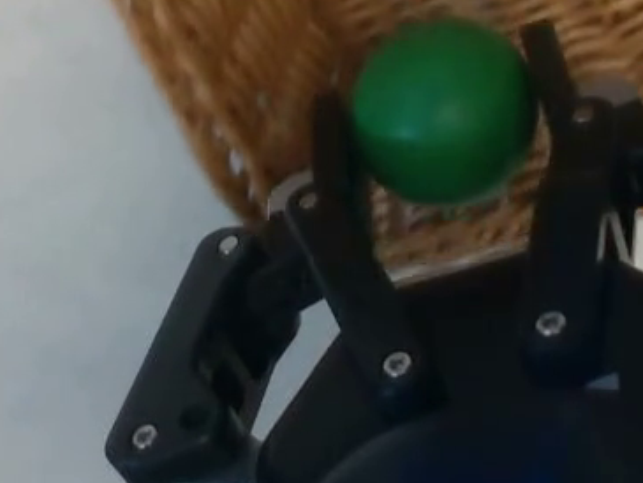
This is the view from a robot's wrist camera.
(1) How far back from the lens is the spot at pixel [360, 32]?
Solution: about 31 cm
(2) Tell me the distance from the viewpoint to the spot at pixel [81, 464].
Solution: about 48 cm
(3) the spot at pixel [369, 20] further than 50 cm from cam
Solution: no
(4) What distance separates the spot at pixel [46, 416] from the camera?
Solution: about 46 cm
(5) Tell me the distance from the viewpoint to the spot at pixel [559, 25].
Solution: about 30 cm
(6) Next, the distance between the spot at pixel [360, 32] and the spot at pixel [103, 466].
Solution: about 26 cm
